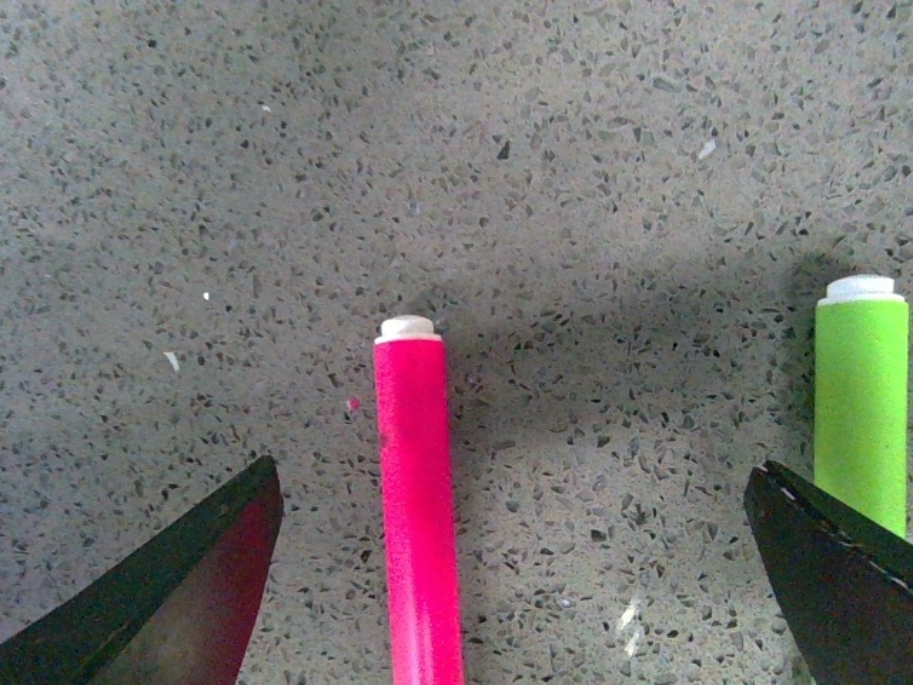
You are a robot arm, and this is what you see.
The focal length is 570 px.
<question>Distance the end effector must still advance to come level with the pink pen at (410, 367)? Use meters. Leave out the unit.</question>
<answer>0.026</answer>
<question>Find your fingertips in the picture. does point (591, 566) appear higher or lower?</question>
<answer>Lower</answer>
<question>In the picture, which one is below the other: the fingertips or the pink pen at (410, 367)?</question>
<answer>The fingertips</answer>
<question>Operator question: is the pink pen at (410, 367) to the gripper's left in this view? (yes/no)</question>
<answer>Yes</answer>
